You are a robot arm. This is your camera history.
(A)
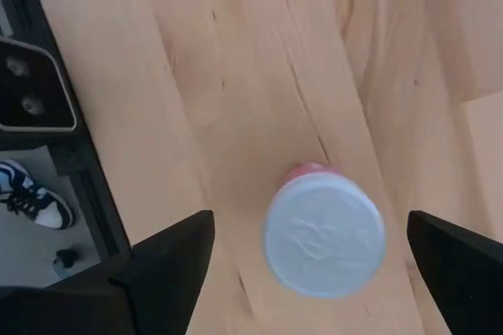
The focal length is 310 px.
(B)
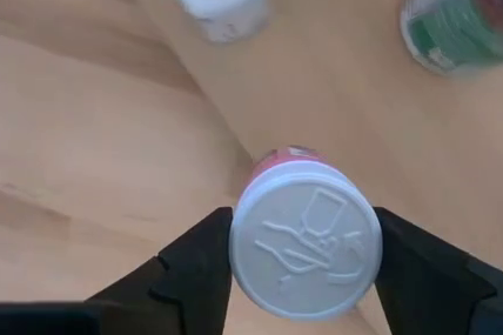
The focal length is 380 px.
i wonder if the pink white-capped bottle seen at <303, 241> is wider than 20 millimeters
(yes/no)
yes
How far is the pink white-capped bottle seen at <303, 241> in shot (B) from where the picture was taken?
roughly 91 millimeters
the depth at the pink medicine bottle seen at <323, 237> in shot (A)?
roughly 91 millimeters
